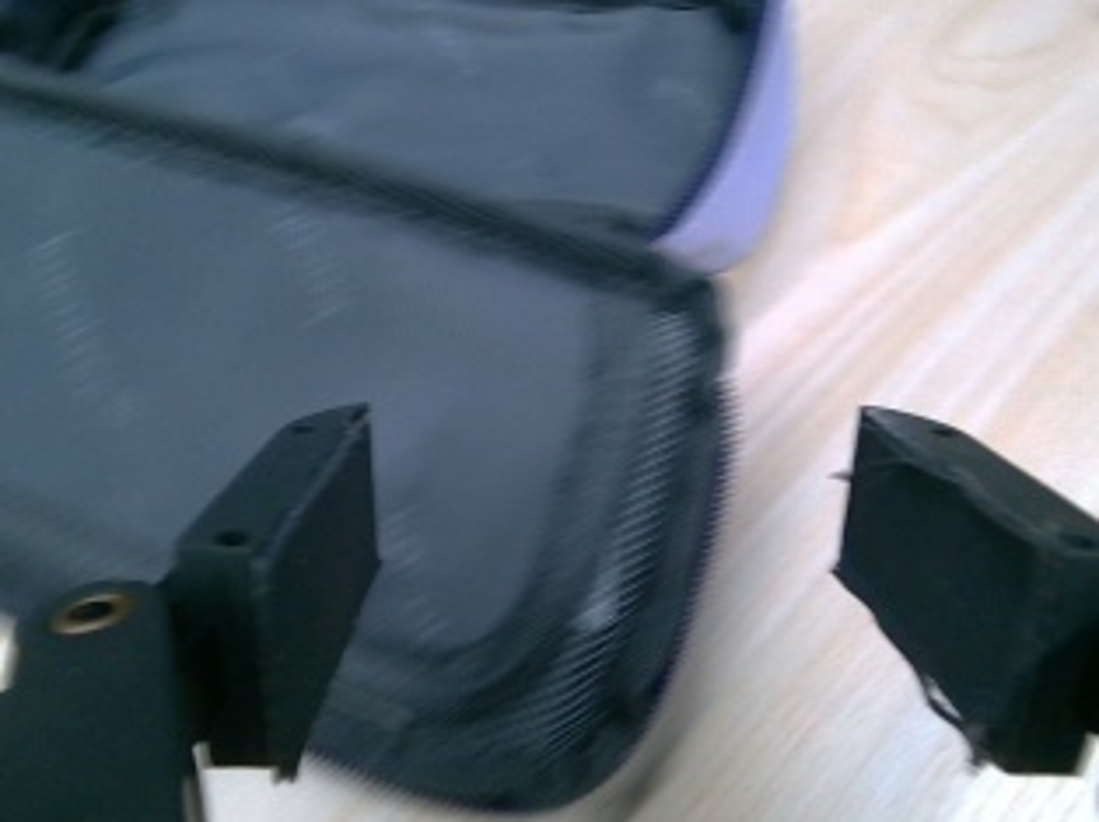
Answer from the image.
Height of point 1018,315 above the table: 0.0 in.
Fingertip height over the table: 1.7 in.
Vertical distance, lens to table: 5.7 in.
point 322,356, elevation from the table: 0.7 in.
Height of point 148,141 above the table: 1.0 in.
